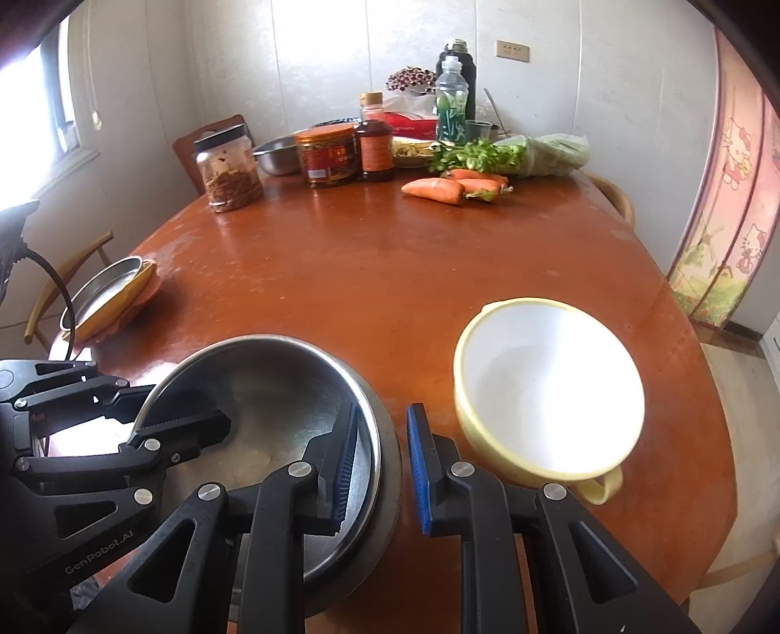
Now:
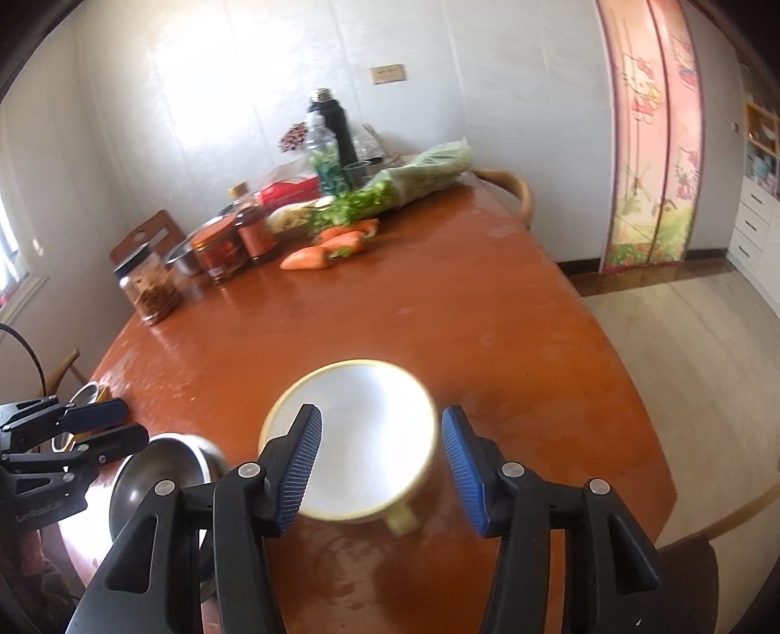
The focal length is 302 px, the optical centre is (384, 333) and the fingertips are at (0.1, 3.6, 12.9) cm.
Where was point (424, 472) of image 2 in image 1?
[635, 446]
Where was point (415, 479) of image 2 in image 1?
[630, 451]
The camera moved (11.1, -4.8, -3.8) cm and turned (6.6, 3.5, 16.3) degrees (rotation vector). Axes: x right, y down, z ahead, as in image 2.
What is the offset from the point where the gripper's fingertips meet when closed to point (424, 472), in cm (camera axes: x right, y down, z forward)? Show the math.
Match in image 1: (635, 446)
Lens distortion: too large to triangulate
Depth ~ 14.4 cm
Right of the camera ~ 2.1 cm
Down from the camera ~ 7.2 cm
Offset = (right, down, depth) - fingertips = (2.1, 7.2, 14.4) - (0.1, 3.6, 12.9) = (2.0, 3.6, 1.5) cm
Between the fingers? no
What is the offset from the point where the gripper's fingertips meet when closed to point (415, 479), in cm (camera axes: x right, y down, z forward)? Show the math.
Match in image 1: (630, 451)
Lens distortion: too large to triangulate
Depth ~ 14.2 cm
Right of the camera ~ 1.6 cm
Down from the camera ~ 7.5 cm
Offset = (right, down, depth) - fingertips = (1.6, 7.5, 14.2) - (0.1, 3.6, 12.9) = (1.5, 3.9, 1.3) cm
Between the fingers? no
